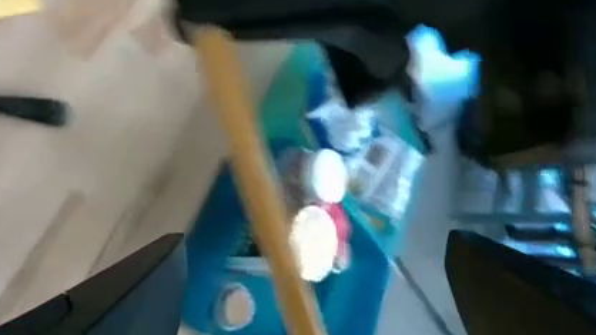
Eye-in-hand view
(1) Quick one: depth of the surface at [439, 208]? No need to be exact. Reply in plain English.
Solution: The estimated depth of the surface at [439, 208] from the camera is 135in.
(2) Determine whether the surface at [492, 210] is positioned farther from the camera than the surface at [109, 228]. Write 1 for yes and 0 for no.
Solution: 1
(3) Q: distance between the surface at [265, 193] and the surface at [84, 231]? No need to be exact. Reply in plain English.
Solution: The estimated distance from the surface at [84, 231] to the surface at [265, 193] is 10in.
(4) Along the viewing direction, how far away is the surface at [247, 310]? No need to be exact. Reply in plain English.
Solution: The range from the camera to the surface at [247, 310] is 15in.
